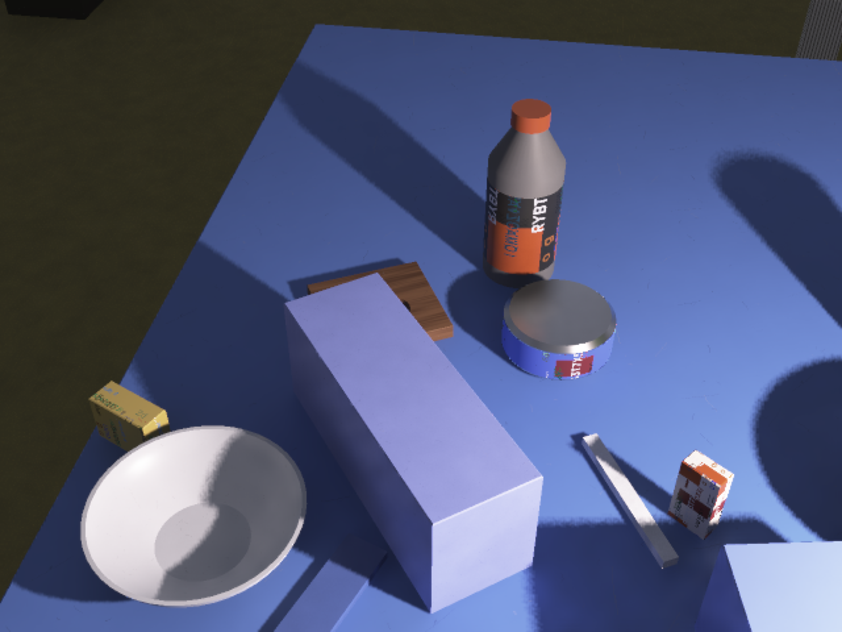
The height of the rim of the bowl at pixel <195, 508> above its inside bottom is 3.3 centimeters.
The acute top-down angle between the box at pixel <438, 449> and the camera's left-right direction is 62°.
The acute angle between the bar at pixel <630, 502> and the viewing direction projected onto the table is 20°.
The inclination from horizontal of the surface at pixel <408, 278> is 0°.
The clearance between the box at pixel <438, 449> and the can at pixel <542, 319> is 8.5 centimeters.
